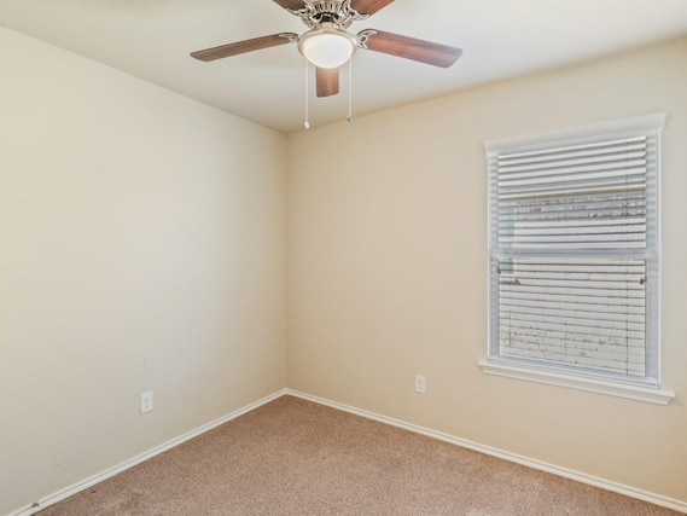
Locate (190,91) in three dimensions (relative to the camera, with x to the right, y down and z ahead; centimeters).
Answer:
(-101, -109, 260)

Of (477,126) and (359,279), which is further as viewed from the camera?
(359,279)

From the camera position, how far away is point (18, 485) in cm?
192

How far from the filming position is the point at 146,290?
2477 millimetres

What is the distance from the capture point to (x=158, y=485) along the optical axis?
7.20 feet

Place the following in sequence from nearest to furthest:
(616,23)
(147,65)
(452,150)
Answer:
(616,23) < (147,65) < (452,150)

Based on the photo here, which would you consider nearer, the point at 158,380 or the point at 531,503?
the point at 531,503

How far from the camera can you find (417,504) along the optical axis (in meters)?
2.06

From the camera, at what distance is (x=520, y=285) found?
2.49 metres

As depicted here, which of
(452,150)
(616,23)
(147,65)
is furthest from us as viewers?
(452,150)

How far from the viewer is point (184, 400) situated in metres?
2.72

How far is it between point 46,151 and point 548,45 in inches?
103

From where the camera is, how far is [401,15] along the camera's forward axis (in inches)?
70.0

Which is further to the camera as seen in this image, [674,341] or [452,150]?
[452,150]

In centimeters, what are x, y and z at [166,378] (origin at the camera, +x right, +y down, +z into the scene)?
(-117, 80, 261)

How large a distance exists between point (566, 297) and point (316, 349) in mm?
1933

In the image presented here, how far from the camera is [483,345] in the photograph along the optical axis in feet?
8.53

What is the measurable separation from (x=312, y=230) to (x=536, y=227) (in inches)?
68.1

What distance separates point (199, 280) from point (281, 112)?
139cm

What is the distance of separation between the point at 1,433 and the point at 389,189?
8.56ft

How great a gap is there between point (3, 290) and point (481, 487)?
264 cm

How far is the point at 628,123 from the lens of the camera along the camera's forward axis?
211 centimetres

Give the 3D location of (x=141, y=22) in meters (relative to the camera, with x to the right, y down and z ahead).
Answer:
(-0.93, -1.08, 1.82)
